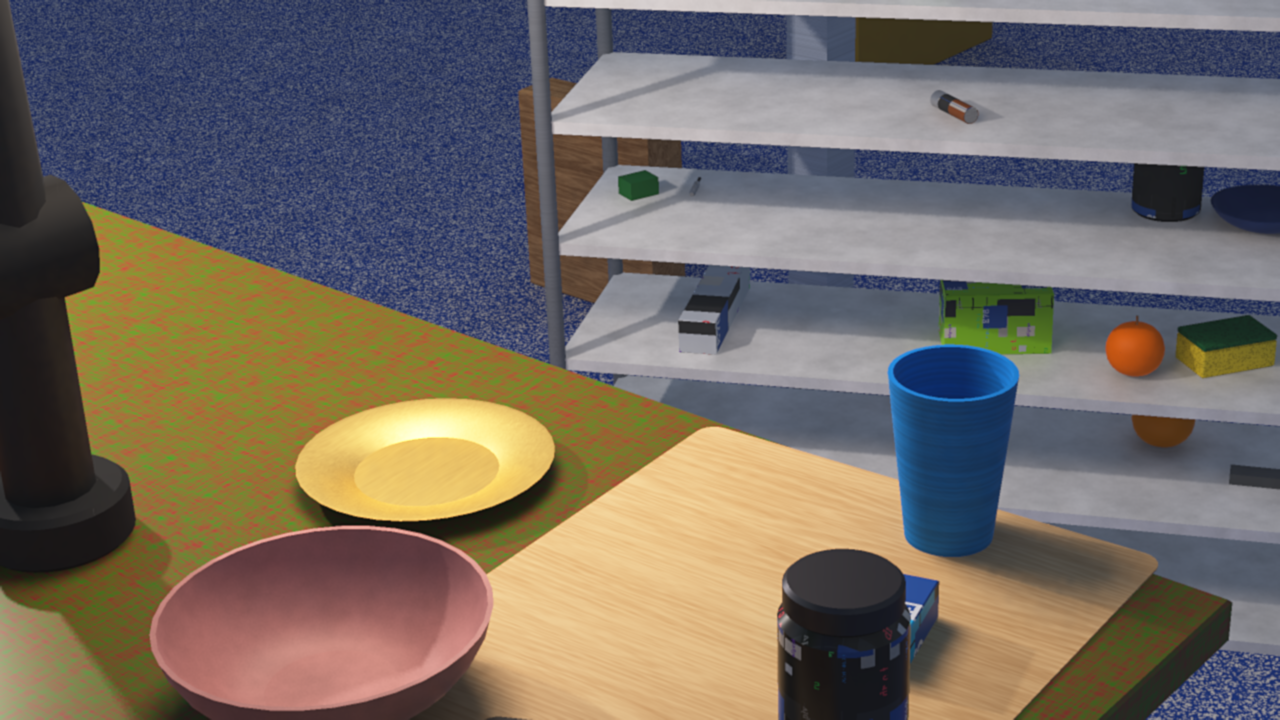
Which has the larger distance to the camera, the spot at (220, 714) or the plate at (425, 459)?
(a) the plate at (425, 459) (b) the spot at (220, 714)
a

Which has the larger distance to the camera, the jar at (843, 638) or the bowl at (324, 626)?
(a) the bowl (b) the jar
a

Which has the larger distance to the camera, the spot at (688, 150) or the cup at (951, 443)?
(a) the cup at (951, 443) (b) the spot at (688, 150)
b

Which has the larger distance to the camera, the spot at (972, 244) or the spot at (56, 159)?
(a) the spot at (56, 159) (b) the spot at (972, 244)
a

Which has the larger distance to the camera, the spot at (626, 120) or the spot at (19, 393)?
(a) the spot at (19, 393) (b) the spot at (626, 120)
b

